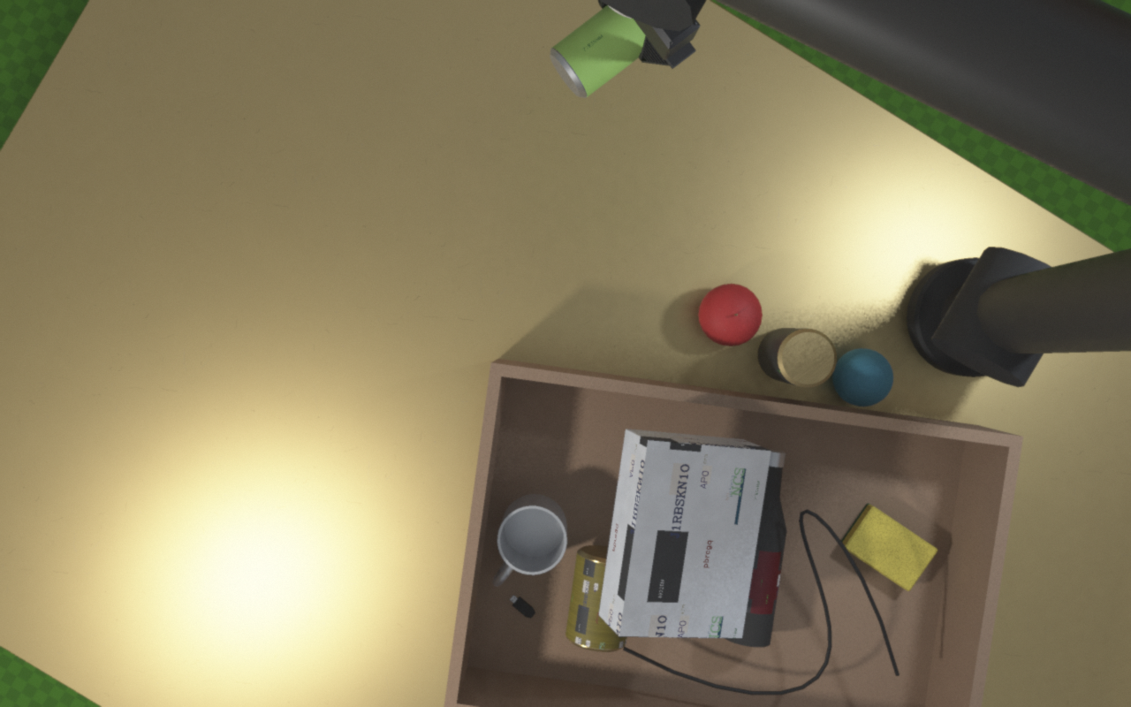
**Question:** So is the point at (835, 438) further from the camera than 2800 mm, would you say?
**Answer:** no

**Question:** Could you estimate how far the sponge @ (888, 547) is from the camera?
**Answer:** approx. 1179 mm

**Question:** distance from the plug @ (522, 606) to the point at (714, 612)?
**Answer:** approx. 262 mm

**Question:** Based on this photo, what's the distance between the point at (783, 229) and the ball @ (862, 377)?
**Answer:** approx. 207 mm

